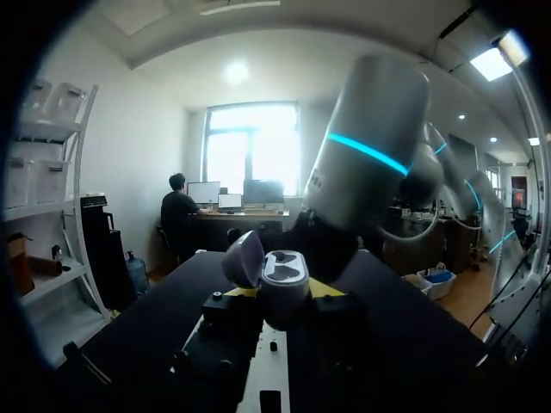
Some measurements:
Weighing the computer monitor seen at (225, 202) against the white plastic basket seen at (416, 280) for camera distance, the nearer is the white plastic basket.
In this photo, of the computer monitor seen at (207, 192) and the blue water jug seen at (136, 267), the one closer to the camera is the blue water jug.
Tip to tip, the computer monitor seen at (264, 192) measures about fifty-six centimetres.
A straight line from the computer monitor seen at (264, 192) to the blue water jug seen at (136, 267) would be one hundred ninety-one centimetres long.
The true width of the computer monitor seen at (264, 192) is thirty-three centimetres.
